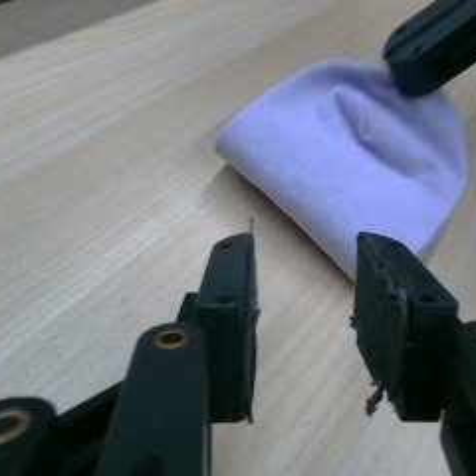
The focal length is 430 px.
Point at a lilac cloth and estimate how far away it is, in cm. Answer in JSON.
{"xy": [350, 149], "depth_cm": 17.1}
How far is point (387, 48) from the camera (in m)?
0.16
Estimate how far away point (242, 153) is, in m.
0.17
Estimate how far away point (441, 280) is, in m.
0.19
